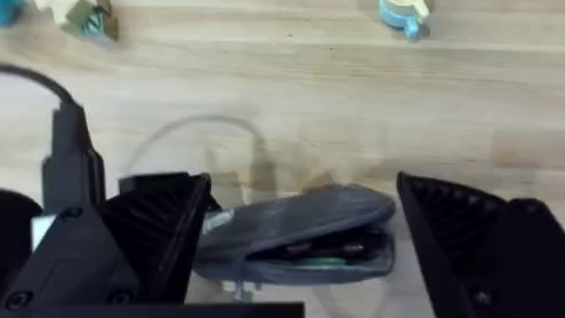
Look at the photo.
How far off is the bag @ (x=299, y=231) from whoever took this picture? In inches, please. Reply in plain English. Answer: The depth of the bag @ (x=299, y=231) is 16.3 inches.
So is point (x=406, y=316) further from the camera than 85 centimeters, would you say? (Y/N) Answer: N
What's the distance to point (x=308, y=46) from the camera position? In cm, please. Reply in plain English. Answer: Point (x=308, y=46) appears at a camera distance of 51.2 centimeters.
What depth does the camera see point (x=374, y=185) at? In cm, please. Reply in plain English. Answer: Point (x=374, y=185) lies at roughly 47.8 centimeters from the camera.
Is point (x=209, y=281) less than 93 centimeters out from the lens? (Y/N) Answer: Y
